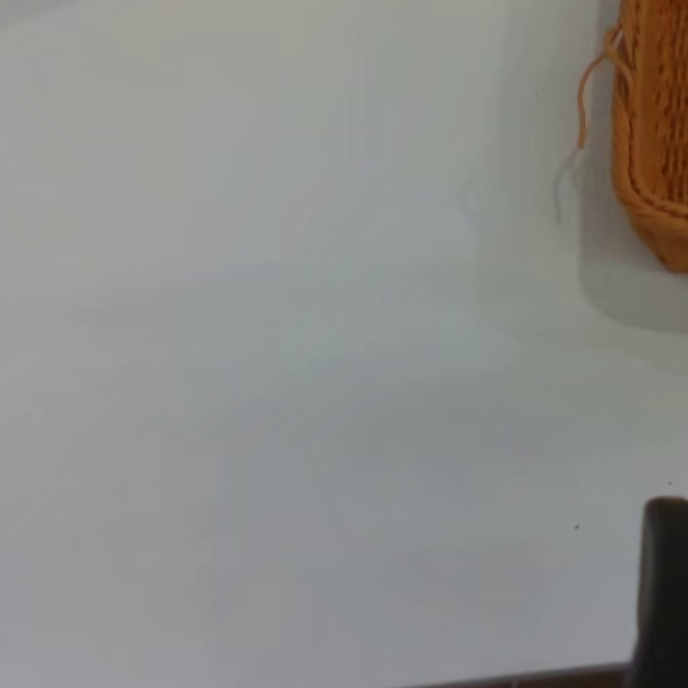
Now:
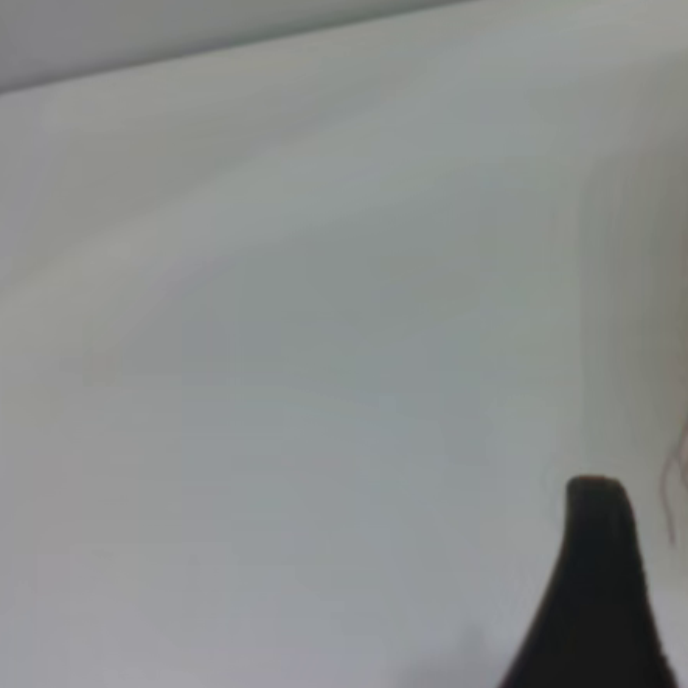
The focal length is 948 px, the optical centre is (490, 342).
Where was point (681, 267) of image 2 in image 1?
[586, 35]
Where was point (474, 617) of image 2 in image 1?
[389, 266]
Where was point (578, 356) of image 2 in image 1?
[495, 91]
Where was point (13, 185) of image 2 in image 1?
out of view
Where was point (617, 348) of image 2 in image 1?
[528, 88]
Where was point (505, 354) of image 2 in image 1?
[434, 87]
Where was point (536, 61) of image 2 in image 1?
out of view
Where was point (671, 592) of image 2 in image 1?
[554, 255]
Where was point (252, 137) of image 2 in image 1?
out of view
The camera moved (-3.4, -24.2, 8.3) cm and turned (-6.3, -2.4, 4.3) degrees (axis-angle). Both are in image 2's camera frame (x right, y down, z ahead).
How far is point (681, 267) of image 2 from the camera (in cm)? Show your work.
Same point in image 1: (586, 35)
Lens distortion: small
With the camera's turn undone = (586, 35) rotated by (6.3, 2.4, -4.3) degrees = (603, -95)
Disparity in y = -95 - 267 = -362 px
Pixels from centre = -95 - 342 = -437 px
Depth = (focal length * move down - pixels from centre * move ahead) / disparity = (948 * (-24.2) - (-437) * 8.3) / (-362) = (-22941.6 - (-3627.1)) / (-362) = -19314.5 / (-362) = 53.4 cm
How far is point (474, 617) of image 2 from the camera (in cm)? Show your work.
Same point in image 1: (389, 266)
Lens distortion: small
With the camera's turn undone = (389, 266) rotated by (6.3, 2.4, -4.3) degrees = (418, 167)
Disparity in y = 167 - 617 = -450 px
Pixels from centre = 167 - 342 = -175 px
Depth = (focal length * move down - pixels from centre * move ahead) / disparity = (948 * (-24.2) - (-175) * 8.3) / (-450) = (-22941.6 - (-1452.5)) / (-450) = -21489.1 / (-450) = 47.8 cm
